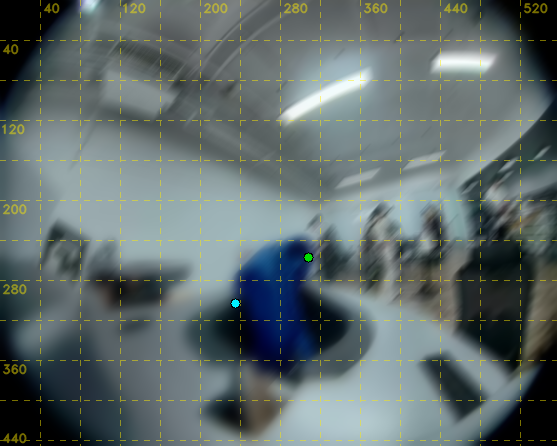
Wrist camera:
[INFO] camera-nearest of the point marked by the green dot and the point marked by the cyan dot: the point marked by the cyan dot
